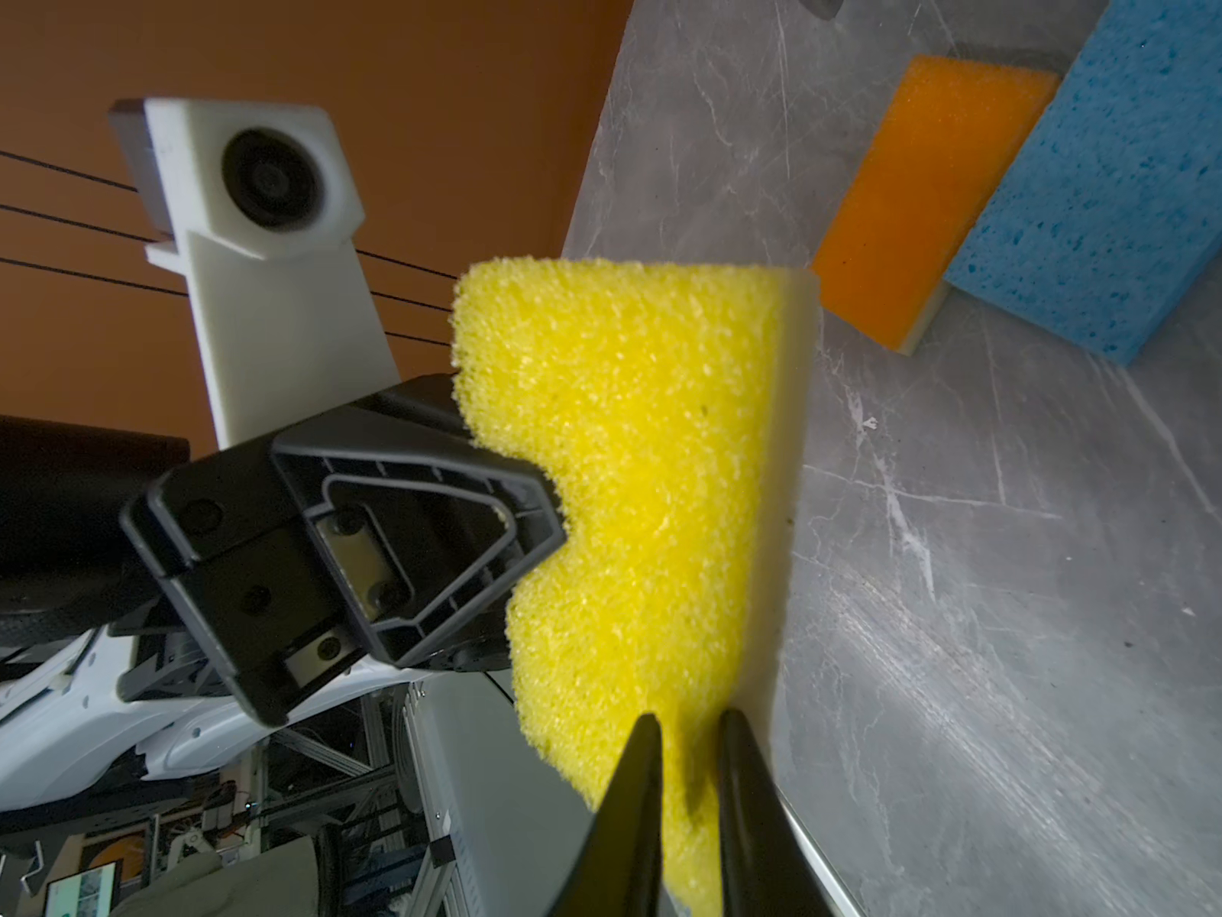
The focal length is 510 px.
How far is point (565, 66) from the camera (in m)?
0.515
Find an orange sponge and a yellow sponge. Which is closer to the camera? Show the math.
Orange sponge: at (961, 116), depth ≈ 22.8 cm
Yellow sponge: at (631, 377), depth ≈ 8.8 cm
Comparison: 8.8 < 22.8
Closer: yellow sponge
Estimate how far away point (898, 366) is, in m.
0.262
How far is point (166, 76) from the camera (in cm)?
38.2
